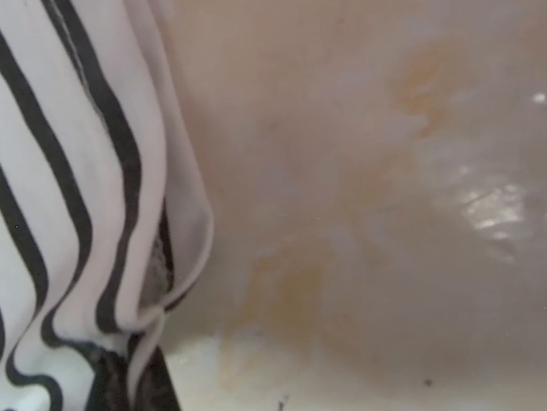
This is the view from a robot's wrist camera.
How much distance separates the camera from the point at x=394, y=65 (cm)?
Answer: 9
Along the viewing direction, how far away is the point at x=180, y=133 (cm)?
Answer: 9
What's the camera's distance to the point at x=152, y=281 (cm)?
Answer: 10
Distance of the point at x=110, y=320 from the lens (cm)?
Answer: 10
distance the point at x=152, y=281 and the point at x=79, y=216
Give it in cm.
Answer: 2
Less than 8 centimetres between the lens and the point at x=221, y=341? True or false?
Answer: False.
Find the distance between the point at x=79, y=216 and the camera. Give it in cm.
Answer: 10
please estimate depth for the point at x=263, y=81
Give it in cm.
Answer: 9
